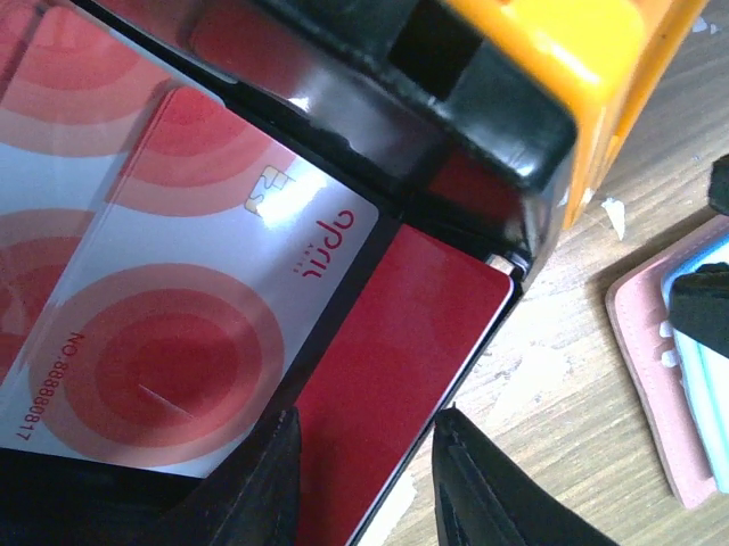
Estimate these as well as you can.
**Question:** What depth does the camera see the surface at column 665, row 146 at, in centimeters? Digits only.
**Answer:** 14

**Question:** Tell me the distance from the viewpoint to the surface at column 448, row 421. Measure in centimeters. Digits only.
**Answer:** 8

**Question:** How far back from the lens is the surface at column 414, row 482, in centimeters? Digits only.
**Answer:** 15

